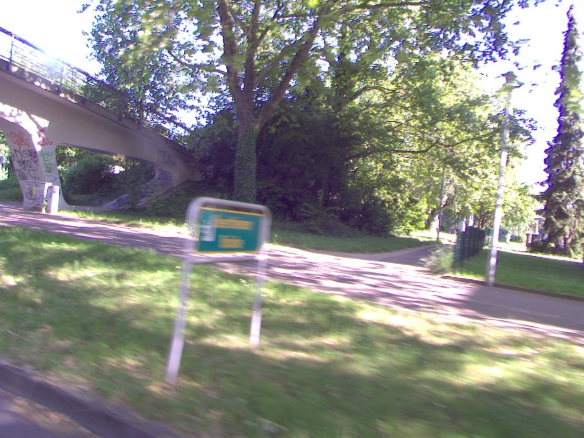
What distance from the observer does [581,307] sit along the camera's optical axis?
10028mm

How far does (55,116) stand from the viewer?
765 inches

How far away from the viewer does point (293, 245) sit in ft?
52.9

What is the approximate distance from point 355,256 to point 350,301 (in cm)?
755

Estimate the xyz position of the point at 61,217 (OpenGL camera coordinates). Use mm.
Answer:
(-8038, 50, -17196)

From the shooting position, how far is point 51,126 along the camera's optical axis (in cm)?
1926

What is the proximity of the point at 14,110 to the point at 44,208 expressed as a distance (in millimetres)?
3663

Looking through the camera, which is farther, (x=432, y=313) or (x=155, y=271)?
(x=155, y=271)

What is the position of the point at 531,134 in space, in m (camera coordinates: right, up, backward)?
(12.22, 4.16, -26.29)

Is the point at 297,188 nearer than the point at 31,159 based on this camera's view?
No

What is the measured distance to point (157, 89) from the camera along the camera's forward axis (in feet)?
104

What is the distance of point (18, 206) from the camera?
19992 millimetres

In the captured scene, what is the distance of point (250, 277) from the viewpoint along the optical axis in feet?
27.5

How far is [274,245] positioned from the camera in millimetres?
14735

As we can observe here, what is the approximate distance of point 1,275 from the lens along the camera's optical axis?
21.6 ft

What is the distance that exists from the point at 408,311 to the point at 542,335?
5.76 ft

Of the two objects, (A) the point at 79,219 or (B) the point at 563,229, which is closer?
(A) the point at 79,219

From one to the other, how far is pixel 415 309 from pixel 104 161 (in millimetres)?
23571

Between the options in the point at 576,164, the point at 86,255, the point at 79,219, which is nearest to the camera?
the point at 86,255

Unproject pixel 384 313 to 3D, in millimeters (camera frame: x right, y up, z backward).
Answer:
(1255, -1248, -6974)

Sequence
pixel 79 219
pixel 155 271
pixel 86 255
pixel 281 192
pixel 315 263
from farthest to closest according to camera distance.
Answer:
pixel 281 192 > pixel 79 219 > pixel 315 263 > pixel 86 255 > pixel 155 271

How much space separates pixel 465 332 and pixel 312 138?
19940 mm

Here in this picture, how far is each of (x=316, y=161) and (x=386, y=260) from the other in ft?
38.0
